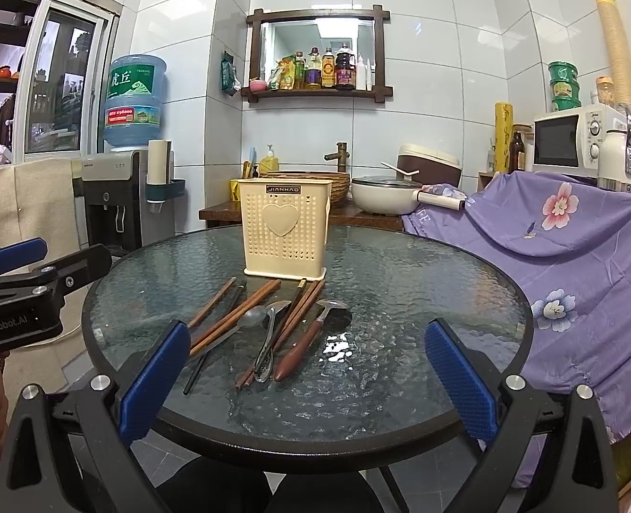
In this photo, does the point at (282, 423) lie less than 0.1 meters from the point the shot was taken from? No
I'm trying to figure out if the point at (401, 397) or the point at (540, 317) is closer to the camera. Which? point at (401, 397)
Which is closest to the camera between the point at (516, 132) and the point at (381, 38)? point at (516, 132)
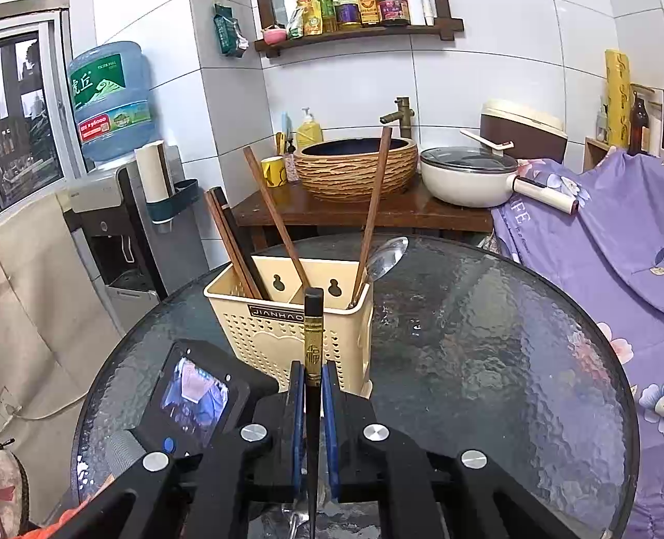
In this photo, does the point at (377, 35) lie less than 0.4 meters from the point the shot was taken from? No
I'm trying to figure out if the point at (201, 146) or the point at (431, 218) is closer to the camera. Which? point at (431, 218)
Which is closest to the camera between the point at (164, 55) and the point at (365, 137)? point at (164, 55)
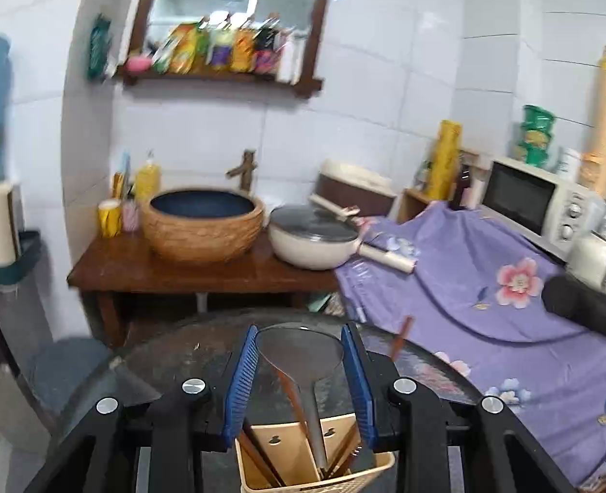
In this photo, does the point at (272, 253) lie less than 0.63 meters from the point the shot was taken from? No
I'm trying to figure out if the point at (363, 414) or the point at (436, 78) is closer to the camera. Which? point at (363, 414)
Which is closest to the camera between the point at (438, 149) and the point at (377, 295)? point at (377, 295)
